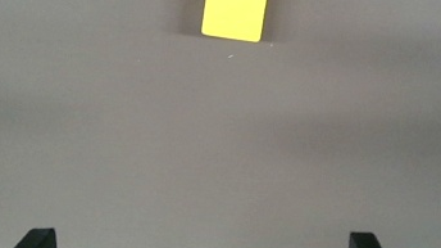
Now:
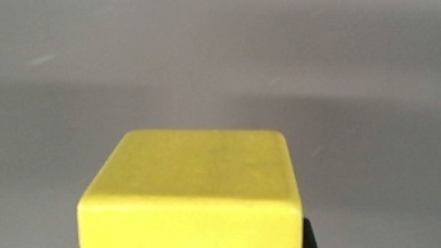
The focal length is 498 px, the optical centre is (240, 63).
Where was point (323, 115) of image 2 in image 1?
[276, 20]
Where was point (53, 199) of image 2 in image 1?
[121, 72]
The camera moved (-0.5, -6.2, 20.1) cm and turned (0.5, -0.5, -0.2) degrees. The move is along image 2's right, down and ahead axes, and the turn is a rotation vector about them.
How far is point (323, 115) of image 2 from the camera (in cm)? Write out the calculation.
In image 1: (276, 20)
Lens distortion: small
With the camera's turn undone = (276, 20) rotated by (-0.5, 0.5, 0.2) degrees = (280, 24)
Disparity in y = 24 - 115 = -91 px
Pixels from centre = 24 - 63 = -39 px
Depth = (focal length * move down - pixels from centre * move ahead) / disparity = (498 * (-6.2) - (-39) * 20.1) / (-91) = (-3087.6 - (-783.9)) / (-91) = -2303.7 / (-91) = 25.3 cm
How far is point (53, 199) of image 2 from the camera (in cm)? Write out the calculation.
In image 1: (121, 72)
Lens distortion: small
With the camera's turn undone = (121, 72) rotated by (-0.5, 0.5, 0.2) degrees = (126, 76)
Disparity in y = 76 - 199 = -123 px
Pixels from centre = 76 - 63 = 13 px
Depth = (focal length * move down - pixels from centre * move ahead) / disparity = (498 * (-6.2) - 13 * 20.1) / (-123) = (-3087.6 - 261.3) / (-123) = -3348.9 / (-123) = 27.2 cm
